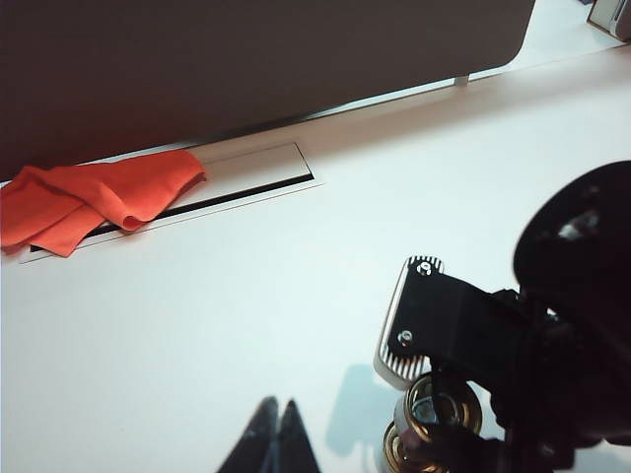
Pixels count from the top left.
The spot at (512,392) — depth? 24 centimeters
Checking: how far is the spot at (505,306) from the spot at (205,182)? 49 centimeters
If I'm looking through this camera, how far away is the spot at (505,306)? 25 centimeters
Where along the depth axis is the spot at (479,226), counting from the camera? 56 centimeters
